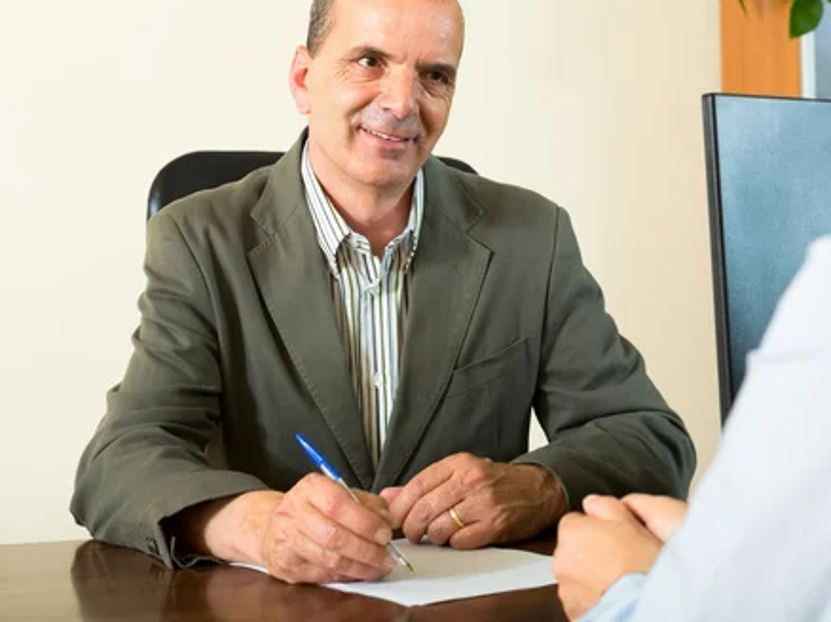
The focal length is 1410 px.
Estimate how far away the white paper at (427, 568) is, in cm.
133.5
